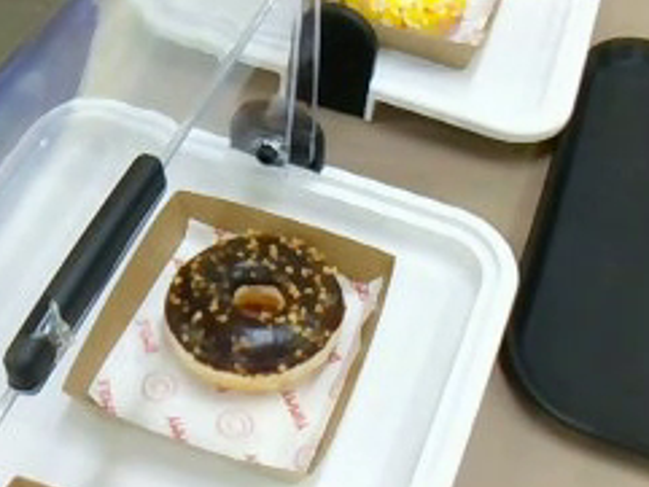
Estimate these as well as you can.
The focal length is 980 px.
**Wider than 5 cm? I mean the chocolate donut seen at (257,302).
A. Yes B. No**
A. Yes

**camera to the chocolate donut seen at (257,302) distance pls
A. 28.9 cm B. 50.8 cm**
B. 50.8 cm

